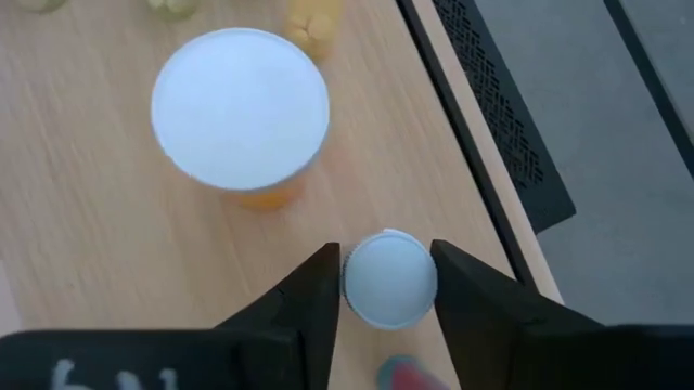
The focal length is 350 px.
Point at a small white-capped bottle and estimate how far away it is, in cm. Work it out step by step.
Position in the image: (389, 278)
Edges: (356, 246), (424, 314)
Size in pixels = √((424 - 356)² + (314 - 246)²) = 96 px
True size ≈ 2.6 cm
Distance = focal length · true size / size in pixels = 350 · 2.6 / 96 = 9.5 cm
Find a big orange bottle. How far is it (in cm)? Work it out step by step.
Position in the image: (240, 108)
Edges: (150, 109), (329, 109)
Size in pixels = 329 - 150 = 179 px
True size ≈ 4.4 cm
Distance = focal length · true size / size in pixels = 350 · 4.4 / 179 = 8.6 cm
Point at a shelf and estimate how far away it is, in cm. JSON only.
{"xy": [98, 217], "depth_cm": 14.0}
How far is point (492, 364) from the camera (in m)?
0.067
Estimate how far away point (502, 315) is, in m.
0.064
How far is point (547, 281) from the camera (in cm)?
19.9
